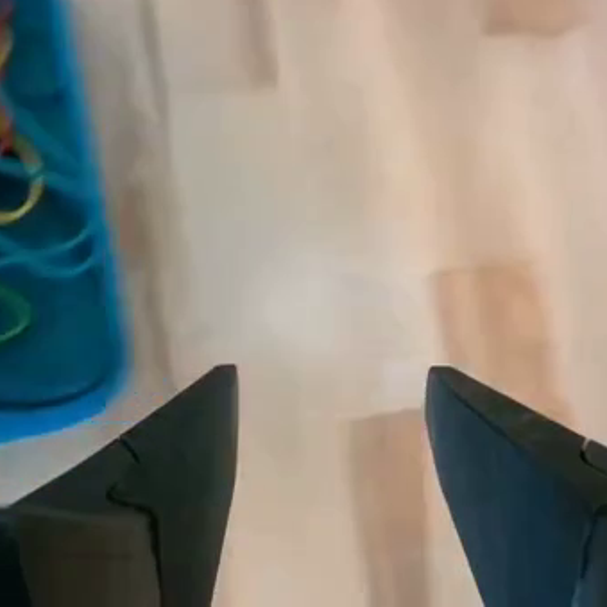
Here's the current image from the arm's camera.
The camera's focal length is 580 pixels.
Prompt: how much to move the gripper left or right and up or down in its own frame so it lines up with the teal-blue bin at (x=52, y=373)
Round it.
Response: The gripper should go 9cm to the left and 4cm down.

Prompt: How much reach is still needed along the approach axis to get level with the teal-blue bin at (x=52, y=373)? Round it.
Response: The teal-blue bin at (x=52, y=373) is 8cm ahead.

